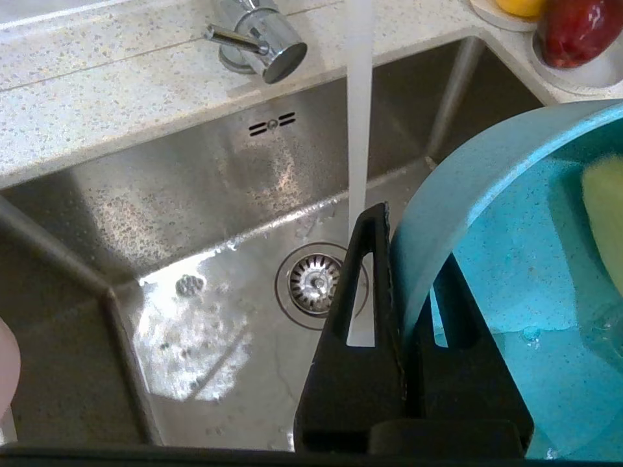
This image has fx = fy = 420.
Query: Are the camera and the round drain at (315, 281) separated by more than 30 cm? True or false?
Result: True
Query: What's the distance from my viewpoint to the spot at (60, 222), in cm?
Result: 41.4 cm from the camera.
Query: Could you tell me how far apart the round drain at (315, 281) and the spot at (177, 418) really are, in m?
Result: Roughly 0.216 m.
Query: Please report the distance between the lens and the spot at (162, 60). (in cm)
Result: It's about 43.9 cm away.
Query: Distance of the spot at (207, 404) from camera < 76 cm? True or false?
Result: True
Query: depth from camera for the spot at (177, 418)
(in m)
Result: 0.465 m, roughly.
